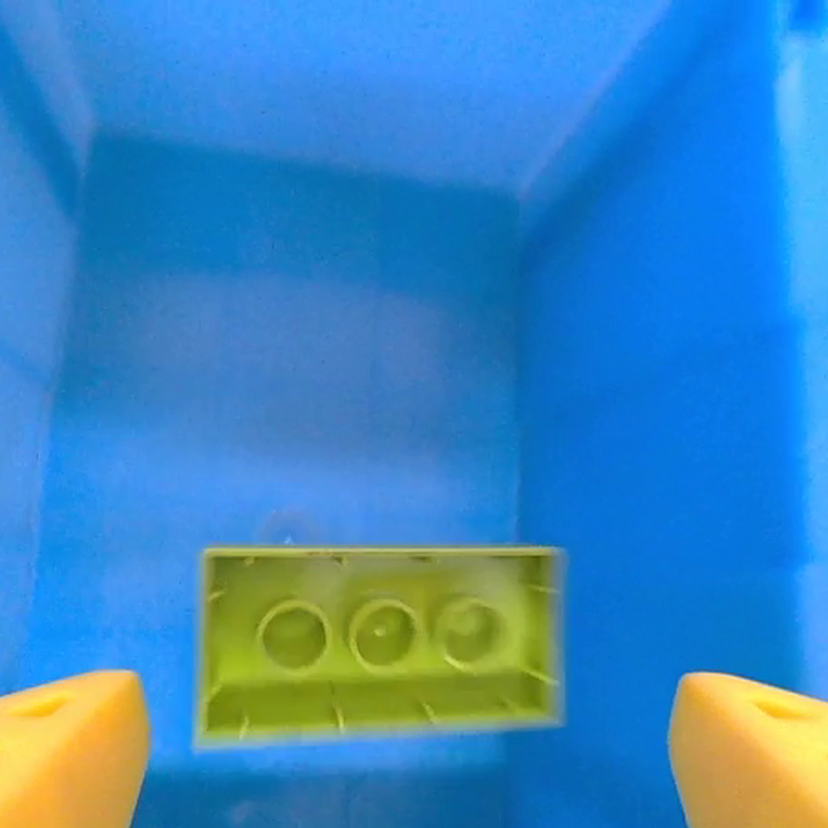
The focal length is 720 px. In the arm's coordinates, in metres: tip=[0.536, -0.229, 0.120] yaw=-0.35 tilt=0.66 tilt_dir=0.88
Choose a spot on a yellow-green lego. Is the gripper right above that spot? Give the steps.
Yellow-green lego: at (320, 640)
Where the gripper would land: (328, 643)
Gap right in the picture ≈ -0.001 m
Gap up in the picture ≈ 0.001 m
Picture right, in the arm's axes = (cos(yaw), sin(yaw)) = (cos(-0.35), sin(-0.35)) = (0.939, -0.343)
Picture up, in the arm's axes = (-sin(yaw), cos(yaw)) = (0.343, 0.939)
Move = gap right × picture right + gap up × picture up = -0.001 × (0.939, -0.343) + 0.001 × (0.343, 0.939) = (-0.001, 0.001) m
New position = tip + move = (0.536, -0.229) + (-0.001, 0.001) = (0.535, -0.228) m
Length of the move = √((-0.001)² + 0.001²) = 0.001 m
Lined up (within 0.02 m)? 0.001 < 0.02, so yes
